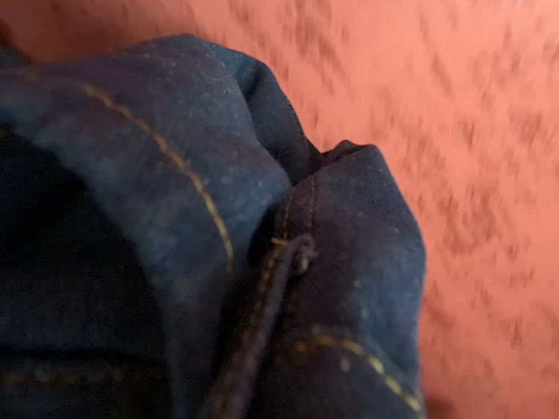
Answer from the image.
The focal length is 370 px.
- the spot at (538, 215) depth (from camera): 298 millimetres
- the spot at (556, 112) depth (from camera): 235 millimetres
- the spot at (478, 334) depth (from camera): 436 millimetres
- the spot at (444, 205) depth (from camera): 304 millimetres
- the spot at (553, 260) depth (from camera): 334 millimetres
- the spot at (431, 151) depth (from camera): 269 millimetres
